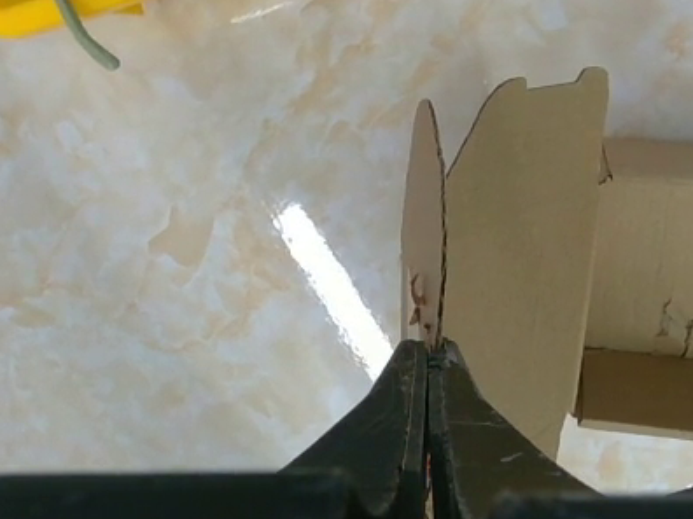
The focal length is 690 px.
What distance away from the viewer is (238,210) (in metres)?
0.362

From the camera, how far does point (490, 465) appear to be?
0.079m

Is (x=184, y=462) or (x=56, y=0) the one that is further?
(x=184, y=462)

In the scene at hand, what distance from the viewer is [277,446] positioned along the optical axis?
39.9 cm

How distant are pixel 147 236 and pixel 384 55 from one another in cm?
16.2

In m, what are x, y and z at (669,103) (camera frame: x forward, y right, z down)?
(0.289, 0.143, -0.069)

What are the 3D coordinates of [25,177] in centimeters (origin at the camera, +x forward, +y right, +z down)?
(39.2, -17.3, -4.4)

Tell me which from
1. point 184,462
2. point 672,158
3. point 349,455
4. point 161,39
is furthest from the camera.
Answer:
point 184,462

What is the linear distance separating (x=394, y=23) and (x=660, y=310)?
183mm

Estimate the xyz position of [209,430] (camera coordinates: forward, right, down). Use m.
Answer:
(0.409, -0.079, 0.100)

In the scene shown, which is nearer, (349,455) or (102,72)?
(349,455)

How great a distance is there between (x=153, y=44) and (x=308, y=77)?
0.265 feet

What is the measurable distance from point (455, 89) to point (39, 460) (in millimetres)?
347

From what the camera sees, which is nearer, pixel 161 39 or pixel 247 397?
pixel 161 39

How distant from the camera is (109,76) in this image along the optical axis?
14.19 inches

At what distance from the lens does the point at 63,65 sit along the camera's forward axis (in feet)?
1.200

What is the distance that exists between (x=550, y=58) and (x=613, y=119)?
0.040 m

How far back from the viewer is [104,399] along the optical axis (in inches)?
16.66

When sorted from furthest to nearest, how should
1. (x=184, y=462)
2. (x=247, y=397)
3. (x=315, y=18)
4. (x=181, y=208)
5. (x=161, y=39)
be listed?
(x=184, y=462), (x=247, y=397), (x=181, y=208), (x=161, y=39), (x=315, y=18)

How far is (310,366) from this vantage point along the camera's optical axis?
378mm

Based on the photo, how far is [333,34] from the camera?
1.058ft

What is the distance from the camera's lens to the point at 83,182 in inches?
15.07

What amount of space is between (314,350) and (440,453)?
0.960 ft
